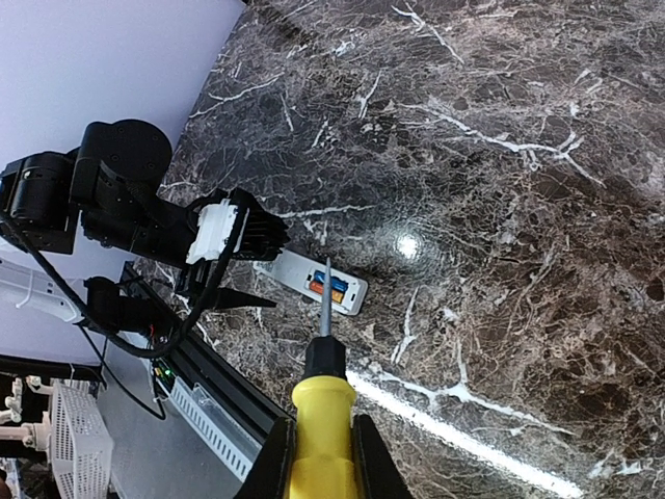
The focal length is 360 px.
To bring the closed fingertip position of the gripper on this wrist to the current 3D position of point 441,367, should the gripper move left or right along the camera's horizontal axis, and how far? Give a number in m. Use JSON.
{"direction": "right", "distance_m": 0.099}

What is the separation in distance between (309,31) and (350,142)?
266 mm

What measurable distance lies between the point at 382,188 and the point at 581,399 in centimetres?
26.8

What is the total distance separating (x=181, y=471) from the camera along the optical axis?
45.4 centimetres

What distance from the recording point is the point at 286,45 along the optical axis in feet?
1.77

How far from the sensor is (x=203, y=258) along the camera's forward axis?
28.1 centimetres

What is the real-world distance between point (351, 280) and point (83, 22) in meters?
0.73

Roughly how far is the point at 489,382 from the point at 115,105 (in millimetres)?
789

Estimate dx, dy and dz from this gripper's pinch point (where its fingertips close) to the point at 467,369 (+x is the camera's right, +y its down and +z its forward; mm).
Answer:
(118, 45, 171)

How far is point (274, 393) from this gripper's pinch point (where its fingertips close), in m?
0.31

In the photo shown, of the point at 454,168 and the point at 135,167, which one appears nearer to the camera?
the point at 135,167

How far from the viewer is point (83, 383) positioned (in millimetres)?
707

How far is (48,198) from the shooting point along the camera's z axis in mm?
226

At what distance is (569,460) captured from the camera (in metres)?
0.19

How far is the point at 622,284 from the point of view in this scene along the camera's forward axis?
7.92 inches

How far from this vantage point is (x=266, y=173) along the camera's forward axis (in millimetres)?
478

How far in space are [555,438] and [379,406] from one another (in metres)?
0.16

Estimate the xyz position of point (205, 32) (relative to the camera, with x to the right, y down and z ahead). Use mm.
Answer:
(-280, -518, 709)

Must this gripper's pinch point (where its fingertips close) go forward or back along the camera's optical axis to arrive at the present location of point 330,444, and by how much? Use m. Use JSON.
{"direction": "back", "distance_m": 0.018}

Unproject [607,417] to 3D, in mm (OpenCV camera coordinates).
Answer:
(210, 123, 184)

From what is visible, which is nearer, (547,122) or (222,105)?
(547,122)

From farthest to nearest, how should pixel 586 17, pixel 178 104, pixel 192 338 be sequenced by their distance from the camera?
1. pixel 178 104
2. pixel 192 338
3. pixel 586 17

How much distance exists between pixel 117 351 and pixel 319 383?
0.76 m

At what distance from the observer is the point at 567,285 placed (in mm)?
229

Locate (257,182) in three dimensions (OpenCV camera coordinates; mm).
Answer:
(-92, -95, 487)

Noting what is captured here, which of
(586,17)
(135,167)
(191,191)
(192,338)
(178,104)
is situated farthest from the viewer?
(178,104)

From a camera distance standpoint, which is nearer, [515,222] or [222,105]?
[515,222]
